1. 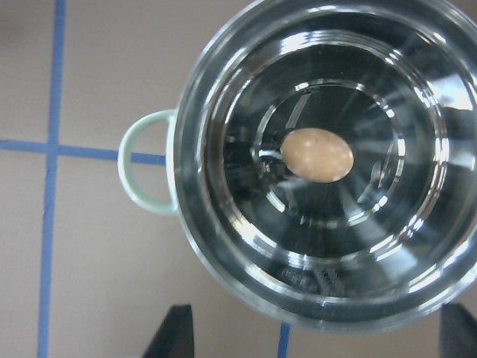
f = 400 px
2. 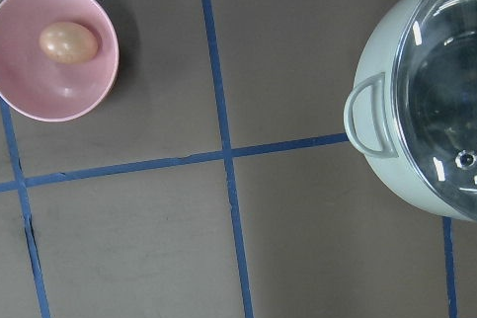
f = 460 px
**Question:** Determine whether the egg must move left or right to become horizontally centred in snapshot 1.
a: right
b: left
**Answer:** b

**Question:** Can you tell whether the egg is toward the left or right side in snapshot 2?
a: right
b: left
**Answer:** b

